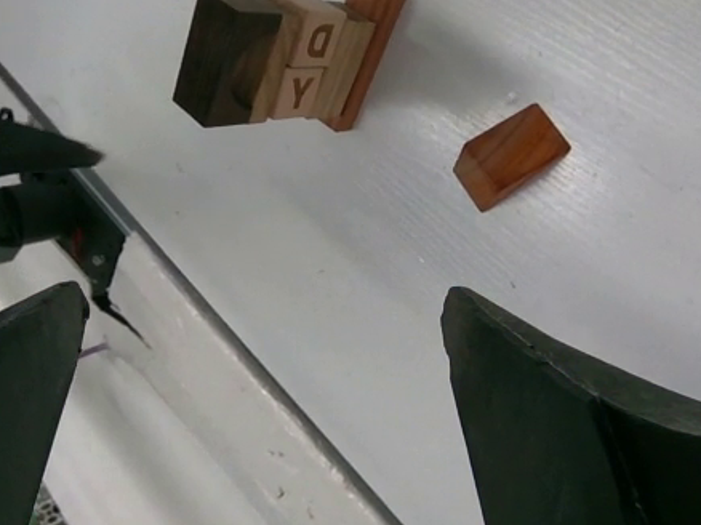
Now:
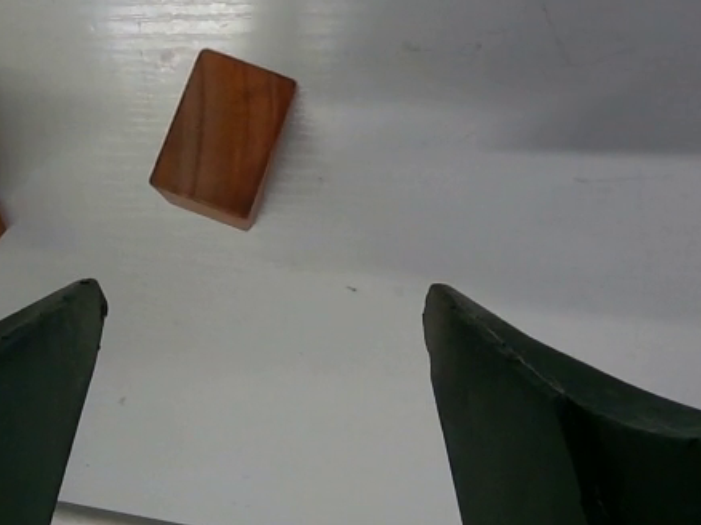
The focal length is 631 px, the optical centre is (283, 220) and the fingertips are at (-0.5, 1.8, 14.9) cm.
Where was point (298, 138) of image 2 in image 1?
[551, 176]
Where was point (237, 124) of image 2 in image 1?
[527, 147]
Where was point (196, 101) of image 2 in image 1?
[515, 122]
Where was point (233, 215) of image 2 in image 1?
[490, 188]
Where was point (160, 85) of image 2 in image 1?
[501, 106]
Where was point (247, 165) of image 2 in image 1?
[516, 169]
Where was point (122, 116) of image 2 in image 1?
[469, 108]
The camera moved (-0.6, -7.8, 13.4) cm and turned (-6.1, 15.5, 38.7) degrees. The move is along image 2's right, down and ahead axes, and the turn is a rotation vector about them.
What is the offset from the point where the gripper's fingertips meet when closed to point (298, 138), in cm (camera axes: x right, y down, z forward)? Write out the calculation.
In image 1: (551, 176)
Lens distortion: small
With the camera's turn undone = (551, 176) rotated by (6.1, -15.5, -38.7) degrees = (279, 18)
Shift in y = 18 - 138 = -120 px
Pixels from centre = 18 - 220 = -202 px
Depth = (focal length * move down - pixels from centre * move ahead) / shift = (631 * (-7.8) - (-202) * 13.4) / (-120) = (-4921.8 - (-2706.8)) / (-120) = -2215 / (-120) = 18.5 cm
Right of the camera = (x - centre x) * depth / focal length = (298 - 283) * 18.5 / 631 = 0.4 cm
Down from the camera = (y - centre y) * depth / focal length = (138 - 220) * 18.5 / 631 = -2.4 cm
From the fingertips = (right, down, depth) - fingertips = (0.4, -2.4, 18.5) - (-0.5, 1.8, 14.9) = (0.9, -4.2, 3.6) cm
Between the fingers? no
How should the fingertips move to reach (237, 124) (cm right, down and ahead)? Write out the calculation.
In image 1: (527, 147)
Lens distortion: small
With the camera's turn undone = (527, 147) rotated by (6.1, -15.5, -38.7) degrees = (245, 8)
Shift in y = 8 - 124 = -116 px
Pixels from centre = 8 - 220 = -212 px
Depth = (focal length * move down - pixels from centre * move ahead) / shift = (631 * (-7.8) - (-212) * 13.4) / (-116) = (-4921.8 - (-2840.8)) / (-116) = -2081 / (-116) = 17.9 cm
Right of the camera = (x - centre x) * depth / focal length = (237 - 283) * 17.9 / 631 = -1.3 cm
Down from the camera = (y - centre y) * depth / focal length = (124 - 220) * 17.9 / 631 = -2.7 cm
From the fingertips = (right, down, depth) - fingertips = (-1.3, -2.7, 17.9) - (-0.5, 1.8, 14.9) = (-0.8, -4.5, 3.0) cm
Between the fingers? no
